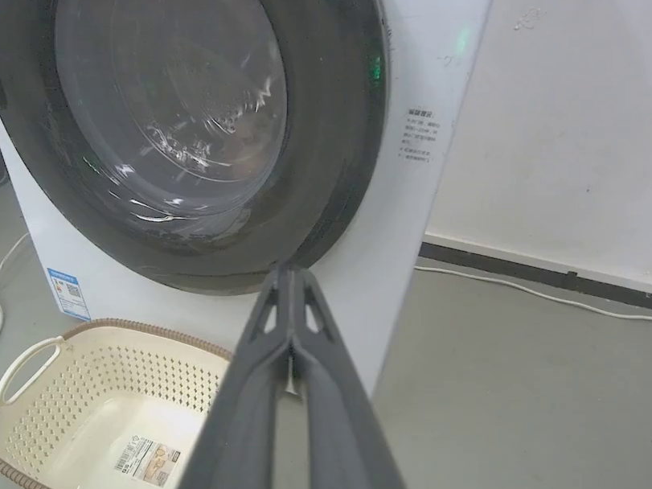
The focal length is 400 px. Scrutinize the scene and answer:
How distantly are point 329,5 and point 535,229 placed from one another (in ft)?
2.717

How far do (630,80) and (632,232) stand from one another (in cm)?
32.6

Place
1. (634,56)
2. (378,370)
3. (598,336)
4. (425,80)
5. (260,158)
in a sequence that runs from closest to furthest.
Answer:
(425,80)
(260,158)
(378,370)
(634,56)
(598,336)

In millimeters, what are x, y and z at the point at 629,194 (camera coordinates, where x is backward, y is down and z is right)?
(-879, -104, 629)

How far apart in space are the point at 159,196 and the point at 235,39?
9.22 inches

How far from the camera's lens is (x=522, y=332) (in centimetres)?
88.1

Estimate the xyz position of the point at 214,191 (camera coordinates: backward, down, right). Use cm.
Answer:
(-51.2, -7.1, -14.9)

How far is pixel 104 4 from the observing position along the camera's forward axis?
418 mm

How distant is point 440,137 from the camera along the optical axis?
377mm

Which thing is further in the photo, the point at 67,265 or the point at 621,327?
the point at 621,327

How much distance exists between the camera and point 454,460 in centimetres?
61.8

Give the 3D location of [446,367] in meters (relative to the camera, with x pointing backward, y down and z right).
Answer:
(-0.778, 0.237, 0.229)

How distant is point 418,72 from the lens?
0.354 m

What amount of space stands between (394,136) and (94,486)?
0.596 metres

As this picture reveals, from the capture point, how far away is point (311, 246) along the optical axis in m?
0.415

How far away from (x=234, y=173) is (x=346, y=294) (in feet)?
0.685

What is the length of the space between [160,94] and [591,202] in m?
0.892

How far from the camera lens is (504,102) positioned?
847 mm

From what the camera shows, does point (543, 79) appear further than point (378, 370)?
Yes

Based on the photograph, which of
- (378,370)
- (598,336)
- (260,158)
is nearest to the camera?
(260,158)

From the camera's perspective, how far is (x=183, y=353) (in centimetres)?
56.3

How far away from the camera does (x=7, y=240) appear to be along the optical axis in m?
0.947
